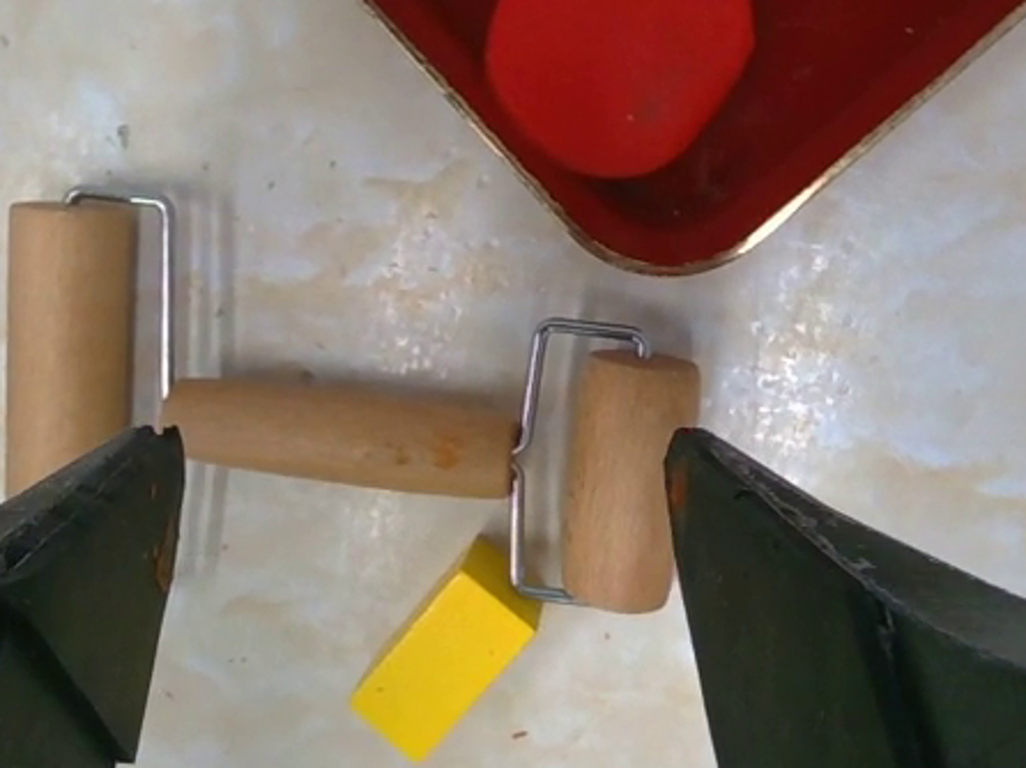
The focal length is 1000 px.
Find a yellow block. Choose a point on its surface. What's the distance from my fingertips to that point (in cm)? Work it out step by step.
Where the fingertips would meet: at (418, 450), depth ≈ 14.9 cm
Yellow block: at (461, 640), depth ≈ 24.8 cm
Ahead = object depth − fingertip depth = 24.8 − 14.9 = 9.9 cm
Right of the fingertips ≈ 0.8 cm
Down from the fingertips ≈ 6.1 cm
Total distance = √(ahead² + right² + down²) = √(9.9² + 0.8² + 6.1²) = 11.7 cm
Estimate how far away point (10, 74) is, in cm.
27.9
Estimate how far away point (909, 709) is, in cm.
7.3
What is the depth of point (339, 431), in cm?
24.9
